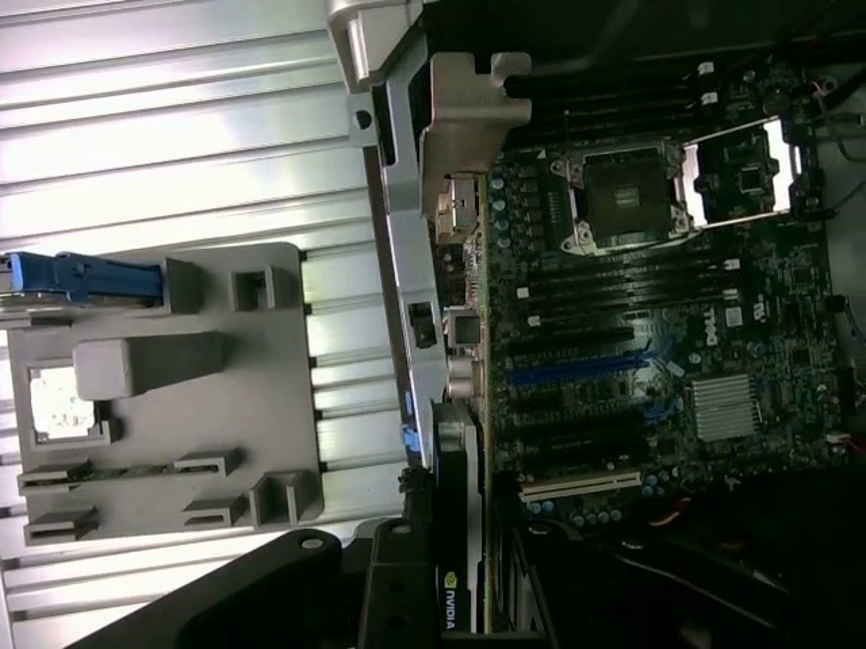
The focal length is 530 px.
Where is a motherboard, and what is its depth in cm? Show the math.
Pixel: (654, 273)
Edge pixels: (635, 136), (672, 495)
Size in the image = √((672 − 635)² + (495 − 136)²) = 361 px
Physical size ≈ 25.9 cm
Distance = focal length × physical size ÷ size in the image = 530 × 25.9 ÷ 361 = 38.0 cm
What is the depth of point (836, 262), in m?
0.389
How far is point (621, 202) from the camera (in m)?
0.375
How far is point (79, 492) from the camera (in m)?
0.389
